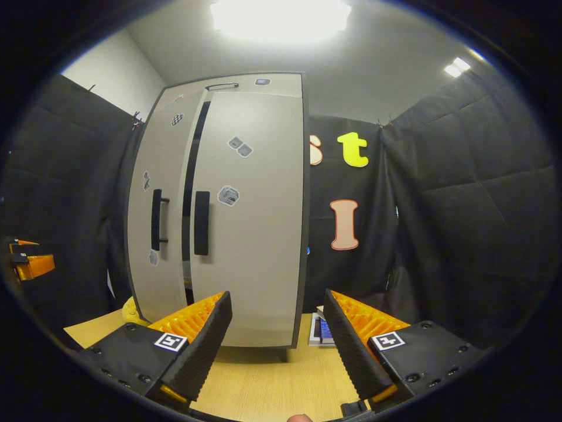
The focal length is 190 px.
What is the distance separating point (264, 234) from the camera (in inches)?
15.52

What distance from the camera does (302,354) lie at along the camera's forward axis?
18.04 inches

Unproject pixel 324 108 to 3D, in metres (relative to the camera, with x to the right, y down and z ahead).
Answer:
(0.329, -0.870, 1.187)

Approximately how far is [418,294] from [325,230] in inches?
27.36

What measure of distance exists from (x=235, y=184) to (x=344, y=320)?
35.3 centimetres

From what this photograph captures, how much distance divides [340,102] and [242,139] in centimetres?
124.3

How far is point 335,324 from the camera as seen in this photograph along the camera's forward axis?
0.345ft

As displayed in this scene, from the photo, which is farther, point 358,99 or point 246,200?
point 358,99

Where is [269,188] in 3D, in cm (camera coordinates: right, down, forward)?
(-2.4, -5.5, 40.2)

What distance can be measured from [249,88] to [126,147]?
3.073ft

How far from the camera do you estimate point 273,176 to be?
40.6 centimetres

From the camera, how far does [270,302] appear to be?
1.269ft

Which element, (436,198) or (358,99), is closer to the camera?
(436,198)

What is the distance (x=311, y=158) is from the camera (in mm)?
1097

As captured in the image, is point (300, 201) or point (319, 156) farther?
point (319, 156)

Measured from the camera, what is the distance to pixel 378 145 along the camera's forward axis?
111.4 cm

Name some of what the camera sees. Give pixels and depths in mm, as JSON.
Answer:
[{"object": "books", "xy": [322, 329], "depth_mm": 582}]

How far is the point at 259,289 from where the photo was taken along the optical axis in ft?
1.263
